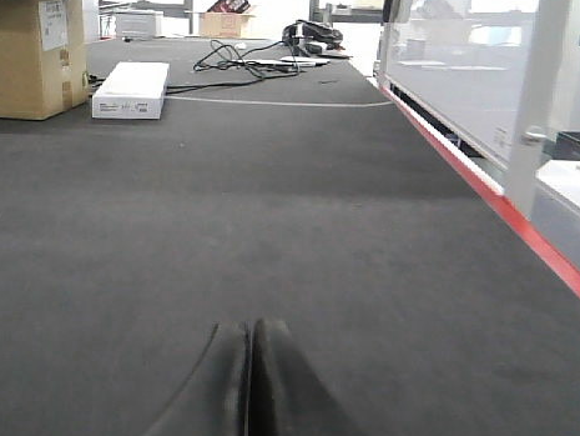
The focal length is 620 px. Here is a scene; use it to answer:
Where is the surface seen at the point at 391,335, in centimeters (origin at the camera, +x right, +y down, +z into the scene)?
(8.0, 9.3, 50.0)

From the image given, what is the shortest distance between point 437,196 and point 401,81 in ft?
2.981

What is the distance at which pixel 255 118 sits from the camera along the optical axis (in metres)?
1.305

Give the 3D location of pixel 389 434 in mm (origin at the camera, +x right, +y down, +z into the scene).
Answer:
(61, 133, 391)

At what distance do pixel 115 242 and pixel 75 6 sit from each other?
83.3 centimetres

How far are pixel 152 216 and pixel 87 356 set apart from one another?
0.298m

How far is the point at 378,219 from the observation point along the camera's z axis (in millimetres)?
755

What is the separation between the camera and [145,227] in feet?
2.259

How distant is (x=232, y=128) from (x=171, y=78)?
70.9cm

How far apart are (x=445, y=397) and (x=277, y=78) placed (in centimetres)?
157.5

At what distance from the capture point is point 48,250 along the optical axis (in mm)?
616

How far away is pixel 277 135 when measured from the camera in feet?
3.811

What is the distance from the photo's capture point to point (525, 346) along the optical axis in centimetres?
49.9

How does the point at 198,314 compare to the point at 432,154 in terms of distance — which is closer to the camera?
the point at 198,314

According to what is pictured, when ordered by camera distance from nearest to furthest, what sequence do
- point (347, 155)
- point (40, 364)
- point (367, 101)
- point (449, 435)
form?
point (449, 435), point (40, 364), point (347, 155), point (367, 101)

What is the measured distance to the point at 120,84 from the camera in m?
1.355

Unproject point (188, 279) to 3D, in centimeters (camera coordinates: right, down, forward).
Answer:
(-9.4, 5.7, 57.1)

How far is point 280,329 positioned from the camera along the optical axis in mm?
106

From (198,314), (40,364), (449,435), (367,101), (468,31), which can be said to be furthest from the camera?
(367,101)

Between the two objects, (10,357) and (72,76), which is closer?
(10,357)

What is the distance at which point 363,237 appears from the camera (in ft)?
2.281

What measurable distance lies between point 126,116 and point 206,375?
1193 millimetres

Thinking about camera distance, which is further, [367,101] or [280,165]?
[367,101]
